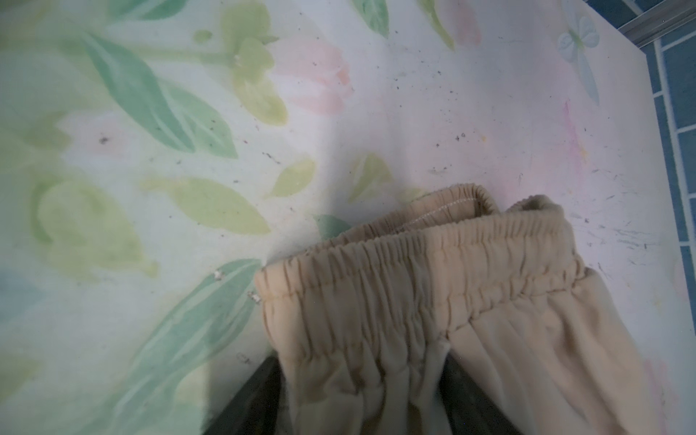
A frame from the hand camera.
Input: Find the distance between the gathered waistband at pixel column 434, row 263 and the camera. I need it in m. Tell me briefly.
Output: Depth: 0.105 m.
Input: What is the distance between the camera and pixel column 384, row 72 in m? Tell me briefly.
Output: Maybe 0.143 m.
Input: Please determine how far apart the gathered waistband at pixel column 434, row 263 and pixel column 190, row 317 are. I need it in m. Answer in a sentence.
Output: They're about 0.096 m apart.
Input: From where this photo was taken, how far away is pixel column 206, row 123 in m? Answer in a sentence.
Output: It's 0.099 m away.
